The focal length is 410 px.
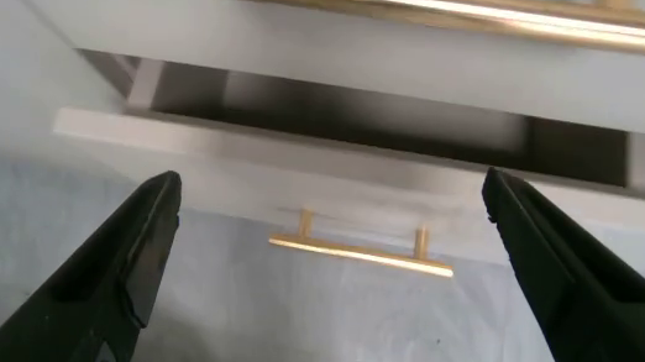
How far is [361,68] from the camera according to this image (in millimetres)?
215

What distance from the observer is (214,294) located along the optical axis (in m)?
0.741

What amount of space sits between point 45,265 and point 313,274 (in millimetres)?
527

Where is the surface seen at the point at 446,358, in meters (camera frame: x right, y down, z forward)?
(0.221, 0.318, 0.718)

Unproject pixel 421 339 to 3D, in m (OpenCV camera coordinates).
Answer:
(0.178, 0.285, 0.724)

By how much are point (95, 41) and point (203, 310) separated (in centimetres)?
60.2

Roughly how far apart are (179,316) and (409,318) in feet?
1.386

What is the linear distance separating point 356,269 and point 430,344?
0.607ft

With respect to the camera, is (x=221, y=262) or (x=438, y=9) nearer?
(x=438, y=9)

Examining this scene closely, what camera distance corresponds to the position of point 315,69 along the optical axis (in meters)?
0.223

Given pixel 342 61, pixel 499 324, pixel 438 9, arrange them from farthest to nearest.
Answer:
pixel 499 324 > pixel 342 61 > pixel 438 9

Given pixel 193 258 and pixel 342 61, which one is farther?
pixel 193 258

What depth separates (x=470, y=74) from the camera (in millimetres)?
206

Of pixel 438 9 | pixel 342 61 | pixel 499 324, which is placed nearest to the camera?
pixel 438 9

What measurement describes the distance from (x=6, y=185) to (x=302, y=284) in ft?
2.097

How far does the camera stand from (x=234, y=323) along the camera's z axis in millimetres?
729

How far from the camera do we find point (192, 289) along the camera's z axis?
74.3 cm

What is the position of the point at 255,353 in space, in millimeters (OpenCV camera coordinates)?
(-123, 317, 721)

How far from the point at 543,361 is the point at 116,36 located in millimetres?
808

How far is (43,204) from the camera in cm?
78.1

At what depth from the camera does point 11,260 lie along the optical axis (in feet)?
2.487

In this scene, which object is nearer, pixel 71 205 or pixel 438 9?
pixel 438 9

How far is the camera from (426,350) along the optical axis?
721mm
